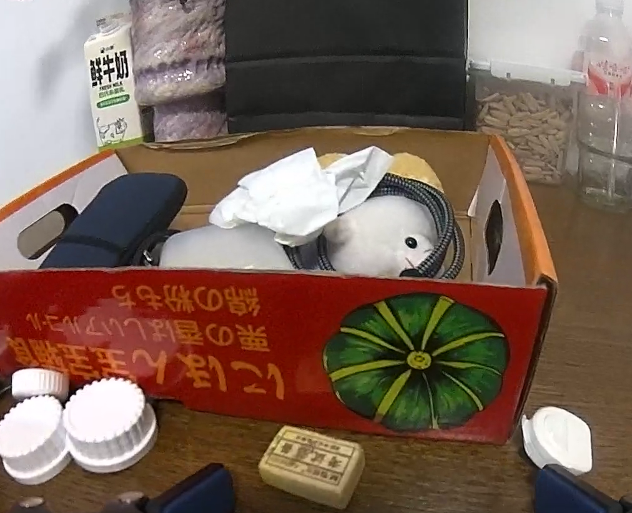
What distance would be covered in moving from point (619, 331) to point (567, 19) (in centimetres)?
42.0

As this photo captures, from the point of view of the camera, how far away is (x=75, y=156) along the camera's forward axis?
75.0 centimetres

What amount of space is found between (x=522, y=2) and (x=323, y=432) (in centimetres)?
52.3

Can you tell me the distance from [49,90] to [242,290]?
2.636 ft

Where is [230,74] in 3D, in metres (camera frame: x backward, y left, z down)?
(-0.488, 0.099, -0.206)

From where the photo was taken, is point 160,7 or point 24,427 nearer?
point 24,427

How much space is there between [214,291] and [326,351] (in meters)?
0.04

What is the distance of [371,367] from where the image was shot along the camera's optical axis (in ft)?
0.48

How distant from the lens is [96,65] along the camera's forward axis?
0.54 meters

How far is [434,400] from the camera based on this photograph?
0.15m

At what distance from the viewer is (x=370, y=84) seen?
44.8 centimetres

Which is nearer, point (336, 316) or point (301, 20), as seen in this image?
point (336, 316)

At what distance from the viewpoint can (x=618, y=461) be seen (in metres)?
0.14

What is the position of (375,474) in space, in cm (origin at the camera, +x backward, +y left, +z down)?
(-14.8, -2.0, 7.5)

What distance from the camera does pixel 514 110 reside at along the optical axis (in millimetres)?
414

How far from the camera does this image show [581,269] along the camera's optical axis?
27.3 centimetres

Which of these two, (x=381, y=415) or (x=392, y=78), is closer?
(x=381, y=415)

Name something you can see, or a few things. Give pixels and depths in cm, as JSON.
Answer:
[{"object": "white lid", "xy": [559, 440], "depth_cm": 13.6}, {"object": "jar", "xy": [525, 122], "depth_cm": 41.5}, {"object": "white plush toy", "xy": [385, 237], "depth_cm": 23.3}, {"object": "tan block", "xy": [313, 465], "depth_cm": 14.0}]
